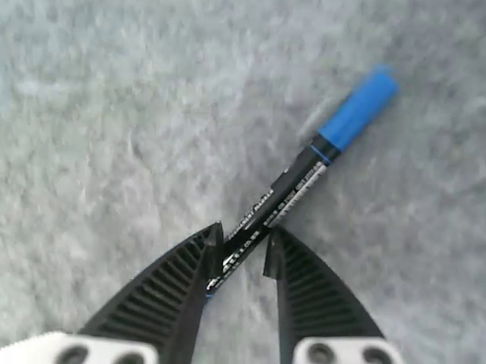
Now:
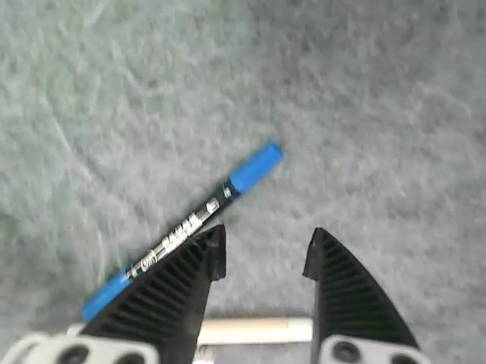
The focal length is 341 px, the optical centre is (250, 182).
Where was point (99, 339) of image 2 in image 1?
on the gripper
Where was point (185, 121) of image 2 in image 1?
[428, 262]
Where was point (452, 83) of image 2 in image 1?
out of view
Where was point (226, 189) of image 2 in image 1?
moved
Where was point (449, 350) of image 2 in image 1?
out of view
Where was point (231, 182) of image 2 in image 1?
moved
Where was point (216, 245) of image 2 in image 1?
on the gripper
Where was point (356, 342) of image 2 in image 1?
on the gripper
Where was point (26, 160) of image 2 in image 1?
hidden
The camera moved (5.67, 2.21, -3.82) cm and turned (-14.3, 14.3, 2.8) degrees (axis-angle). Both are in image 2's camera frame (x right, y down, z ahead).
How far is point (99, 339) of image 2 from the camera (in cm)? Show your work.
Match in image 1: it moves with the camera, so can't triangulate
Estimated depth ≈ 7.6 cm
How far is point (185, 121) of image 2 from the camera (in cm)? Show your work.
Match in image 1: (428, 262)
Lens distortion: small
Corrected for the turn = (428, 262) rotated by (14.3, -14.3, -2.8) degrees = (329, 166)
Shift in x = 329 - 185 = 144 px
Pixels from centre = 329 - 250 = 79 px
Depth = (focal length × move right - pixels from centre × move ahead) / shift = (341 × 5.67 - 79 × (-3.82)) / 144 = (1933.47 - (-301.78)) / 144 = 2235.25 / 144 = 15.5 cm
